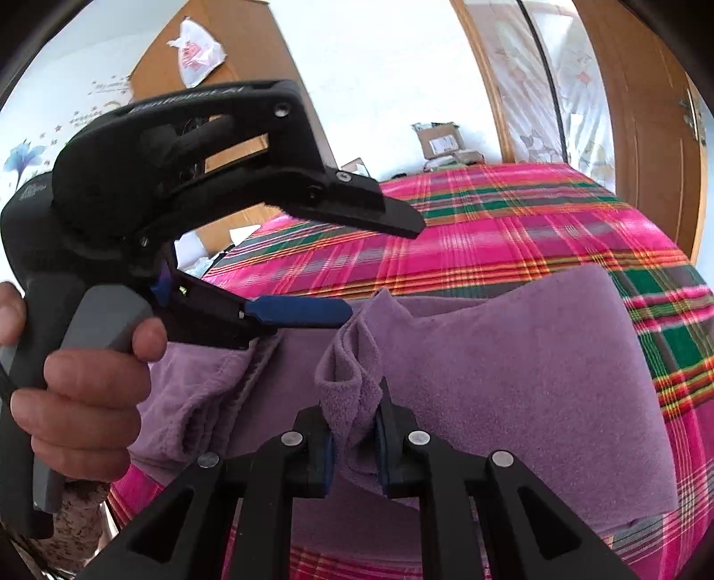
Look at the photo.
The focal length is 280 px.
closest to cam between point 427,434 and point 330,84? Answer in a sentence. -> Looking at point 427,434 and point 330,84, the camera sits closer to point 427,434.
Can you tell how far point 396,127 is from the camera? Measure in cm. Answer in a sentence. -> The distance between the camera and point 396,127 comes out to 122.0 cm.
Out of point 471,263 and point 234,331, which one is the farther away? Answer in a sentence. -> Of point 471,263 and point 234,331, the one with the larger depth is point 471,263.
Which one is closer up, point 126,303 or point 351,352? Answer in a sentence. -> Between point 126,303 and point 351,352, the one more in the foreground is point 126,303.
